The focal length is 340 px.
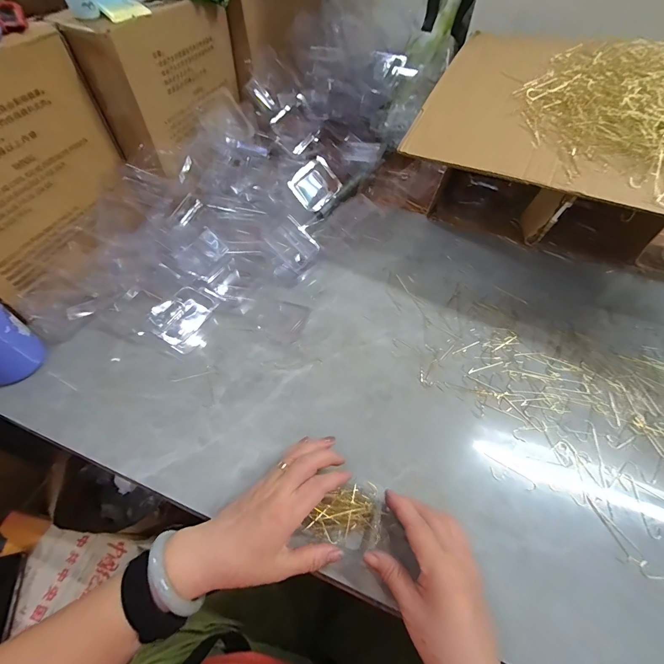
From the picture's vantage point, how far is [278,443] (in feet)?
1.29

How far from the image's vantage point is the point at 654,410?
0.43m

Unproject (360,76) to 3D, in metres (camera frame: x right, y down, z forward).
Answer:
(0.061, -0.552, 0.726)

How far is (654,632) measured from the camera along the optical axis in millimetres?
303

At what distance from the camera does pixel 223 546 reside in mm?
281

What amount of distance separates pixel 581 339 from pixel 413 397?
0.917ft

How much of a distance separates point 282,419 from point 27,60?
1.741 ft

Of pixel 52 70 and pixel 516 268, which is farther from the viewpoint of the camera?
pixel 516 268

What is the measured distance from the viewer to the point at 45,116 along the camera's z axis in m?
0.44

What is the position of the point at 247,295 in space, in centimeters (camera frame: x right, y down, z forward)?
(-13.2, -5.7, 52.4)

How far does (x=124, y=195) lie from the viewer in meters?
0.57

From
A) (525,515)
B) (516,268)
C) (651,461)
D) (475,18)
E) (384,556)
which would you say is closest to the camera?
(384,556)

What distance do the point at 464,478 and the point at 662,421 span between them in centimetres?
27.8

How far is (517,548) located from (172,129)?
742mm

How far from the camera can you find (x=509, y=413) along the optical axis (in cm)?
42.1

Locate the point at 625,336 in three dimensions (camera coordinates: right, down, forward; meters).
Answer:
(0.435, 0.007, 0.498)

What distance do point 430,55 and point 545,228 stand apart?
0.44 metres

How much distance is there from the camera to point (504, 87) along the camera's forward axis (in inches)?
19.33

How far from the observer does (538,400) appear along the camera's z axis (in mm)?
432

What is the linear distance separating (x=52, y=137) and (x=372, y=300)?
19.53 inches

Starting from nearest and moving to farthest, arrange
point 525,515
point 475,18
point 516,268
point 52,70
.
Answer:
point 525,515
point 52,70
point 516,268
point 475,18

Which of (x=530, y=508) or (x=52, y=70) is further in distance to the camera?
(x=52, y=70)
